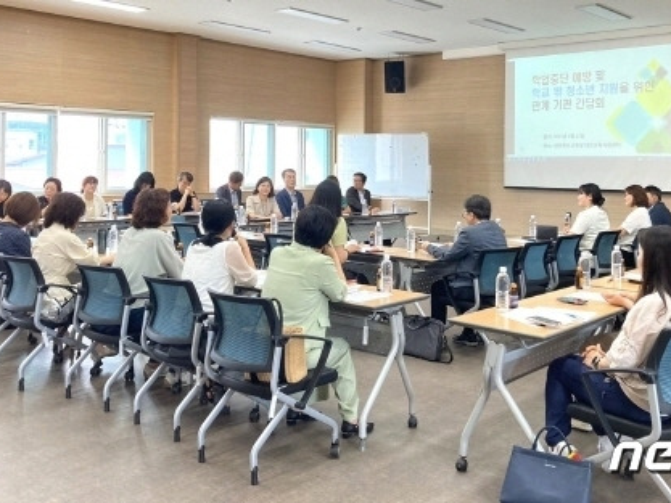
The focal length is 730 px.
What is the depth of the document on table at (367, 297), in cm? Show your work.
Endpoints: (345, 296), (390, 296)
Physical size ≈ 23.9 cm
Apparent size = 390 - 345 = 45 px
Depth = focal length * physical size / apparent size = 730 * 23.9 / 45 = 387.7 cm
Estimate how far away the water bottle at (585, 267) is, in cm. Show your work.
Endpoints: (586, 250), (582, 288)
Physical size ≈ 24.3 cm
Apparent size = sqrt((586 - 582)^2 + (288 - 250)^2) = 38 px
Depth = focal length * physical size / apparent size = 730 * 24.3 / 38 = 466.8 cm
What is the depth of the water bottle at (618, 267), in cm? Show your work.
Endpoints: (617, 245), (617, 288)
Physical size ≈ 27.3 cm
Apparent size = 288 - 245 = 43 px
Depth = focal length * physical size / apparent size = 730 * 27.3 / 43 = 463.5 cm
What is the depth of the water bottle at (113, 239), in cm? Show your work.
Endpoints: (114, 224), (111, 252)
Physical size ≈ 24.7 cm
Apparent size = sqrt((114 - 111)^2 + (252 - 224)^2) = 28 px
Depth = focal length * physical size / apparent size = 730 * 24.7 / 28 = 644.0 cm
